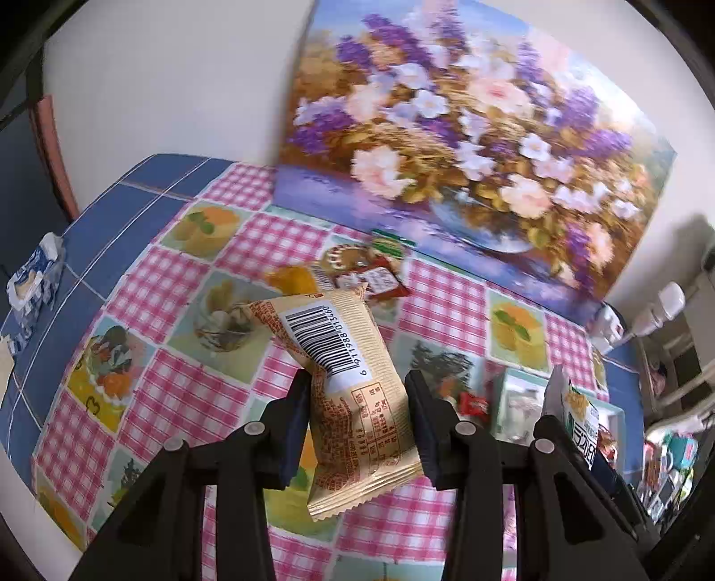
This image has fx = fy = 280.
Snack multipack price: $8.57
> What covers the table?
A patchwork-style tablecloth with pink checks and food pictures covers it.
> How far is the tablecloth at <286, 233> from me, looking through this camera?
0.378 m
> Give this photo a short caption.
Gripper holding a snack packet
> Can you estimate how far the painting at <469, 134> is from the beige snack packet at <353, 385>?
0.342 m
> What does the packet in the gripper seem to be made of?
Plastic
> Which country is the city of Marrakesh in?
Morocco
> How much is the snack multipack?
The snack multipack costs $8.57.
